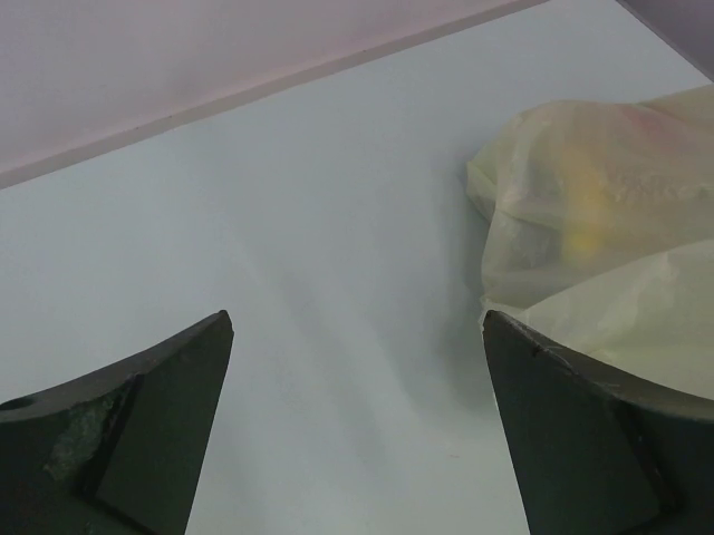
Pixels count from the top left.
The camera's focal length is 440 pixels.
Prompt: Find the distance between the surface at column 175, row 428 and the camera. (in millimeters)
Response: Roughly 105 millimeters.

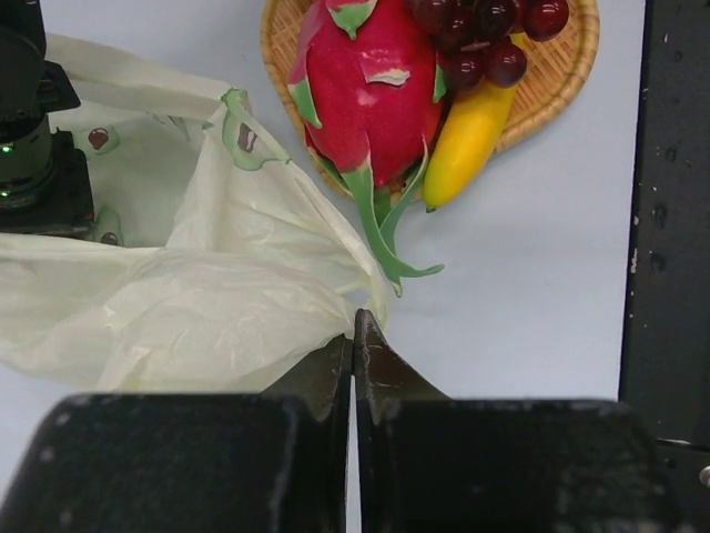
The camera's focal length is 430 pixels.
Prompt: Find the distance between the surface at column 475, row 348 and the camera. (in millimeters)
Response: Roughly 300 millimeters.

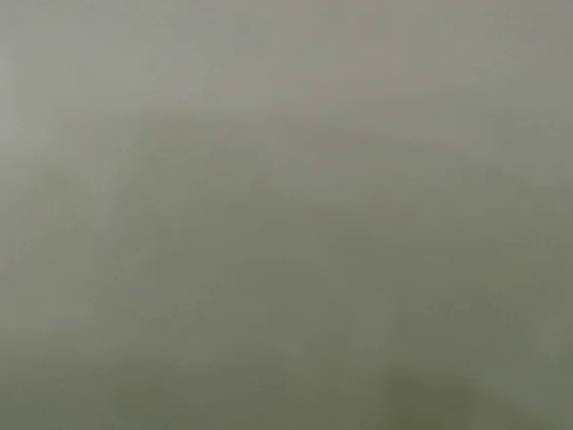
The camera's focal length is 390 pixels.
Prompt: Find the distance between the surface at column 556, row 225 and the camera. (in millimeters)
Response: Roughly 157 millimeters.

